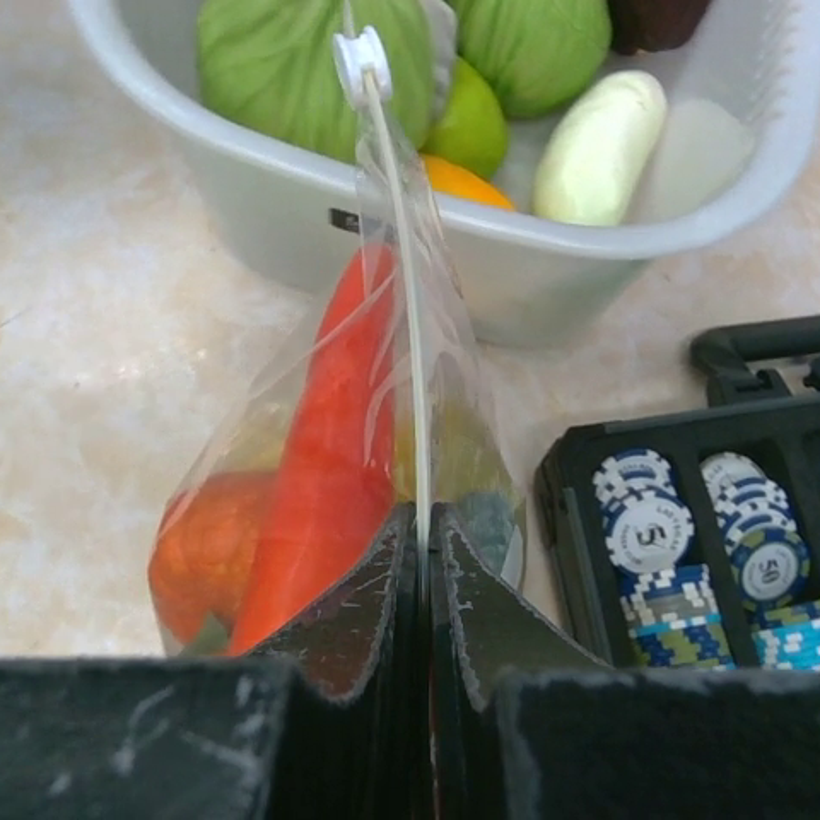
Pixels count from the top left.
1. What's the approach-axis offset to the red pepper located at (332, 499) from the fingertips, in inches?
0.4 in
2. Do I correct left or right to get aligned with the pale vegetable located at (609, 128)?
right
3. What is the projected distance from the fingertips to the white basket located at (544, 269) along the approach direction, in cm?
14.6 cm
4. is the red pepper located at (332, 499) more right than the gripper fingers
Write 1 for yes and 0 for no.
0
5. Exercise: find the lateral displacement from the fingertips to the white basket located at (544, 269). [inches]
1.7 in to the right
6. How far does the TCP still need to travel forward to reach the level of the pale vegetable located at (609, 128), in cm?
28.1 cm
